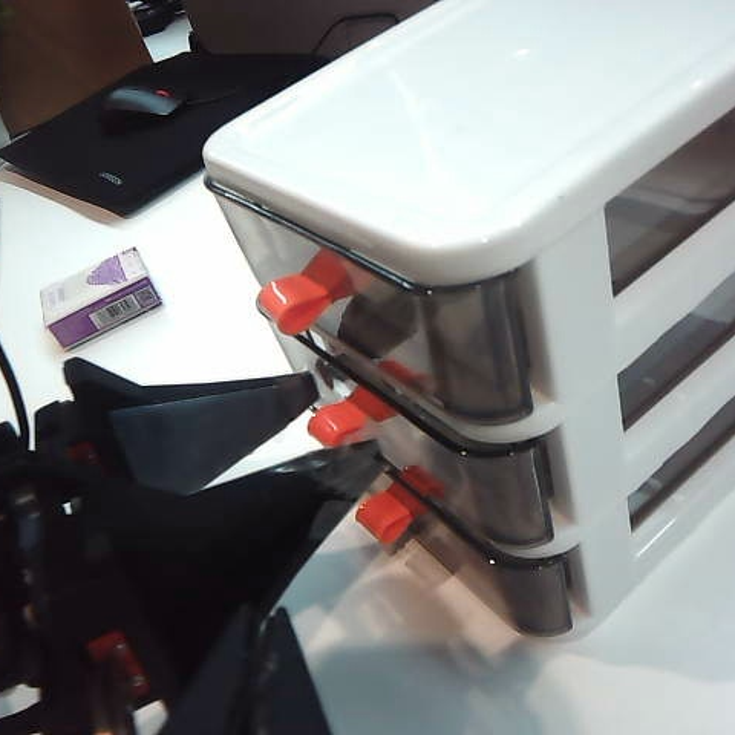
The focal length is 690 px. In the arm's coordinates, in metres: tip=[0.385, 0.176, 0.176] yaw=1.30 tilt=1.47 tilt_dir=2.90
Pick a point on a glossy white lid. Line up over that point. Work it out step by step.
Glossy white lid: pixel (441, 152)
Where the gripper would land: below the picture
Gap right in the picture ~ 0.039 m
Gap up in the picture ~ 0.117 m
Picture right, in the arm's axes = (cos(yaw), sin(yaw)) = (cos(1.30), sin(1.30)) = (0.267, 0.964)
Picture up, in the arm's axes = (-sin(yaw), cos(yaw)) = (-0.964, 0.267)
Move = gap right * picture right + gap up * picture up = 0.039 * (0.267, 0.964) + 0.117 * (-0.964, 0.267) = (-0.102, 0.069) m
New position = tip + move = (0.385, 0.176) + (-0.102, 0.069) = (0.283, 0.245) m
Distance to move = sqrt((-0.102)**2 + 0.069**2) = 0.123 m
Lined up to begin with (within 0.02 m)? 0.123 >= 0.02, so no
